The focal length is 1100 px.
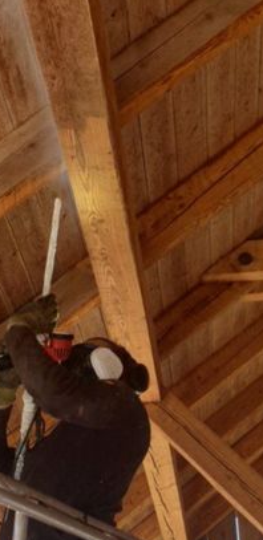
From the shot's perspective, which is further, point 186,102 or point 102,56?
point 186,102

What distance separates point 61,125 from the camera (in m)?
2.96

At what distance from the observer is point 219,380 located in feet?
20.3

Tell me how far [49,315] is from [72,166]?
1.72ft

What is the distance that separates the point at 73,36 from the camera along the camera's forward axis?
2613 mm

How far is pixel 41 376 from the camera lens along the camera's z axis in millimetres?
2390

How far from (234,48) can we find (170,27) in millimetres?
591

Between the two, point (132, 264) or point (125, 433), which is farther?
point (132, 264)

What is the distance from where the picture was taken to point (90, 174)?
3.19 m

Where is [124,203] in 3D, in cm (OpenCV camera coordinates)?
(-2, -20, 336)

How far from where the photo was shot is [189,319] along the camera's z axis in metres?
5.34

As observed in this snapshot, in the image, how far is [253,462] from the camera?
866 cm

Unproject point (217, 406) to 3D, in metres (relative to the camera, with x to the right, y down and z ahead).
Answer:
(0.56, 0.89, 7.14)

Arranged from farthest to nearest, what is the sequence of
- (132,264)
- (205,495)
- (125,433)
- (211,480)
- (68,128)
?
(205,495) > (211,480) > (132,264) > (68,128) > (125,433)

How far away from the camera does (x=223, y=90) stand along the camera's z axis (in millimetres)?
4151

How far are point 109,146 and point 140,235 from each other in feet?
4.19

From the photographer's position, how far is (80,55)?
2.68 meters

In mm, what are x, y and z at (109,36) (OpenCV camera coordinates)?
(-67, -701, 3351)

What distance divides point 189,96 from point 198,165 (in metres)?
0.47

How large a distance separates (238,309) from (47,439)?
12.7ft

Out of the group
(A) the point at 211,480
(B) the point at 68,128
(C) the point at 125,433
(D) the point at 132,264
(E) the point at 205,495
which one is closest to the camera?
(C) the point at 125,433

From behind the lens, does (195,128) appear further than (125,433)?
Yes

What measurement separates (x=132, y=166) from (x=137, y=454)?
1.86m
